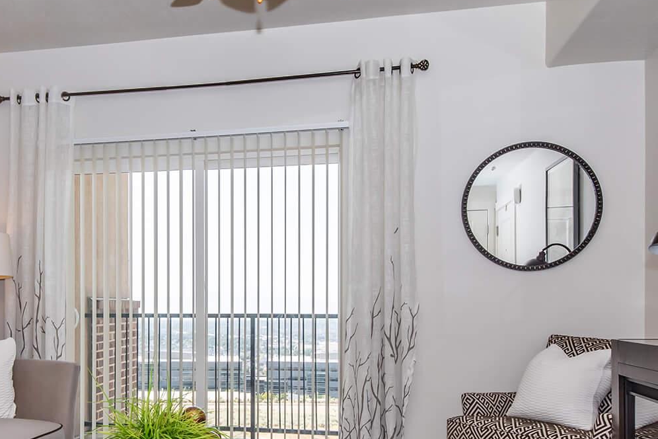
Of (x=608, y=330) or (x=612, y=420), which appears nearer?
(x=612, y=420)

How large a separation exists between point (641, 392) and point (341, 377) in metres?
1.78

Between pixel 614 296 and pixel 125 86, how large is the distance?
2937 mm

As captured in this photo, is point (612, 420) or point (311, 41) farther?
point (311, 41)

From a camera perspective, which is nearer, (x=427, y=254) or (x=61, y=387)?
(x=61, y=387)

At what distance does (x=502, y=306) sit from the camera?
182 inches

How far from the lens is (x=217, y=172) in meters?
4.81

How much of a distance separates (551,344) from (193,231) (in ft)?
6.61

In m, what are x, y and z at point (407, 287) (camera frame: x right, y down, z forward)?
(0.40, 0.38, 4.53)

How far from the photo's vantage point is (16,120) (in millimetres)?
4768

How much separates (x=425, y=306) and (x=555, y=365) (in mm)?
876

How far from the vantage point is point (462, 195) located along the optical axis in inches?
184

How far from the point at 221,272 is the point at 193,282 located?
0.18 m

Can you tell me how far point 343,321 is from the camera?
15.1ft

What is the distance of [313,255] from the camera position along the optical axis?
4.71m

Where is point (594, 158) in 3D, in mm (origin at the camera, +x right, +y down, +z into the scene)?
(1328, -293, 4688)

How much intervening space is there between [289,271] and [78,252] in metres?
1.29

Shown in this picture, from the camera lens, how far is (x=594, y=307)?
4.61m

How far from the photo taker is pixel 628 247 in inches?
183

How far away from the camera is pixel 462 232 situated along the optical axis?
183 inches

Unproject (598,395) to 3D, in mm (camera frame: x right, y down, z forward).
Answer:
(1119, 765, 3735)
